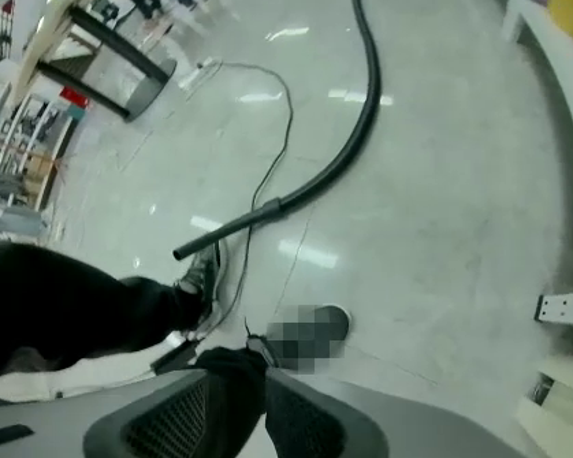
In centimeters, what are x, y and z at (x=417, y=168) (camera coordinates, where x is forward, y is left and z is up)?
(48.2, -31.5, 14.9)

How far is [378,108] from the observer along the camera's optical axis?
0.560 m

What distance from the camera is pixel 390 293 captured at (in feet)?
1.404

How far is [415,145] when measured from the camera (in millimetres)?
499

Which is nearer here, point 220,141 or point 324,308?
point 324,308

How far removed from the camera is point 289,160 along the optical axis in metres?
0.601

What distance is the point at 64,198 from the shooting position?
153.1 cm

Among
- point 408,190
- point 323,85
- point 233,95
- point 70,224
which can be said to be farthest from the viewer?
point 70,224

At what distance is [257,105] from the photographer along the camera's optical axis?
70.4 centimetres

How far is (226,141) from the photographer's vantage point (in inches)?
27.99

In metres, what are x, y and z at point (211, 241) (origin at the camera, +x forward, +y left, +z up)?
(0.521, 0.196, -0.029)

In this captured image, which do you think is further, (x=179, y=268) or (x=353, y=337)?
(x=179, y=268)

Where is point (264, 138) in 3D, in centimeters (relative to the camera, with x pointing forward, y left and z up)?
(65.2, 6.1, 28.7)

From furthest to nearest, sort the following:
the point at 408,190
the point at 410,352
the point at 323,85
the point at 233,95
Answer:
1. the point at 233,95
2. the point at 323,85
3. the point at 408,190
4. the point at 410,352

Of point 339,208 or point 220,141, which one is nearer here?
point 339,208

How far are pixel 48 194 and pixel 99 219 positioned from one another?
120.84 inches

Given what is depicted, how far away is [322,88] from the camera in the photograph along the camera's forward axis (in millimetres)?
635

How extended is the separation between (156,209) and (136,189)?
0.261m

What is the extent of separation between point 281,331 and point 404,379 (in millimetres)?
303

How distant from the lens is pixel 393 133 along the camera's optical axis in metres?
0.527

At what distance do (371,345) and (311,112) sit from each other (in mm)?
640

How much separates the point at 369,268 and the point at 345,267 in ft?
0.178

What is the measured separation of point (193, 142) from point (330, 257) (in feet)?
2.281
